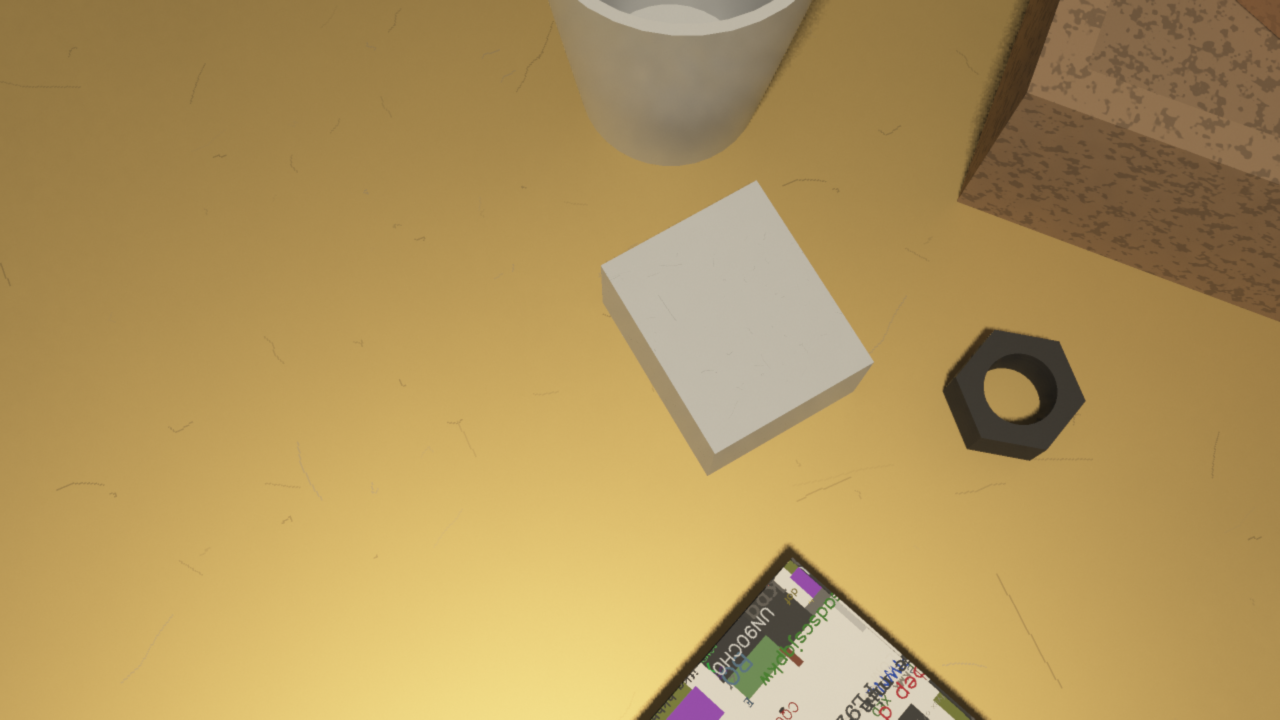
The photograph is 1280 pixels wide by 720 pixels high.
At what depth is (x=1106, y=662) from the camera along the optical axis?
15.05 inches

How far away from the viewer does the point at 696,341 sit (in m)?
0.369

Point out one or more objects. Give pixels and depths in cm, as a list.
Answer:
- nut (1046, 380): 39.2 cm

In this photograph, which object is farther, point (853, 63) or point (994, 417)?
point (853, 63)

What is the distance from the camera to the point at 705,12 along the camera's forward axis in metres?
0.428

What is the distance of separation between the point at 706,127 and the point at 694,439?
0.088m

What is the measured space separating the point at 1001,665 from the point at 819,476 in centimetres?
7.3

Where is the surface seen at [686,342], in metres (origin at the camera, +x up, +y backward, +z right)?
(0.005, -0.369, 0.013)

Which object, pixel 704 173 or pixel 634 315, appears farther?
pixel 704 173

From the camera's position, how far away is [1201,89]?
1.392ft

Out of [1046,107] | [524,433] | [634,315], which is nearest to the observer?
[1046,107]

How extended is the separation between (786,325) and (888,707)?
0.342ft

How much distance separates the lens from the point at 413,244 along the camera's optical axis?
0.411 metres

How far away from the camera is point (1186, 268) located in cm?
40.0

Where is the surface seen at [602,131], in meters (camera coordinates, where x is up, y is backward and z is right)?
(0.069, -0.414, -0.011)

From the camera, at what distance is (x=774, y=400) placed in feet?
1.198

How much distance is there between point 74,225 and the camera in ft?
1.351

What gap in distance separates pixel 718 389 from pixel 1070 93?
0.118 meters
